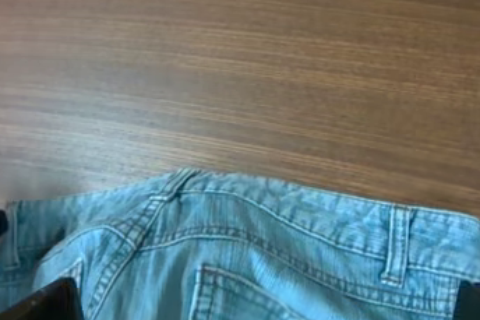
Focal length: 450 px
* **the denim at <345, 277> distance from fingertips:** 198 millimetres.
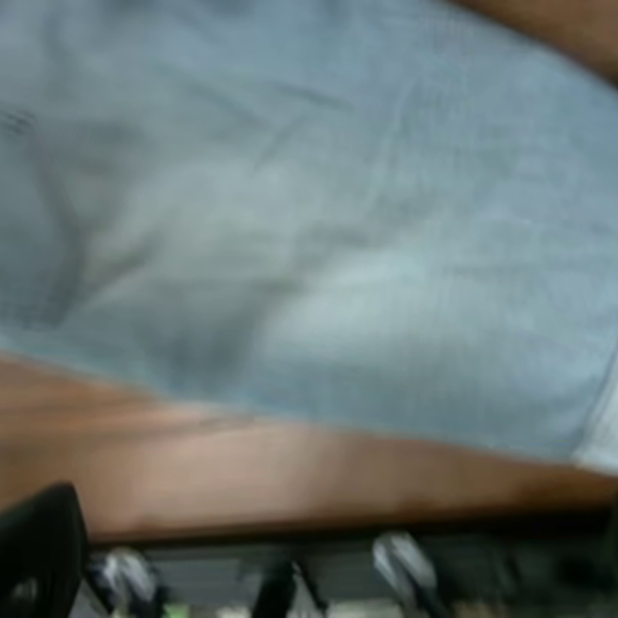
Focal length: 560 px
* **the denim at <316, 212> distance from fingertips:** 198 millimetres.
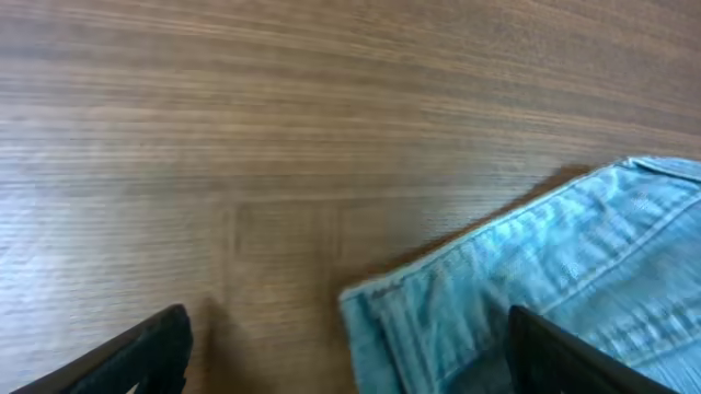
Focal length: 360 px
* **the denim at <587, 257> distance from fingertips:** 134 millimetres.
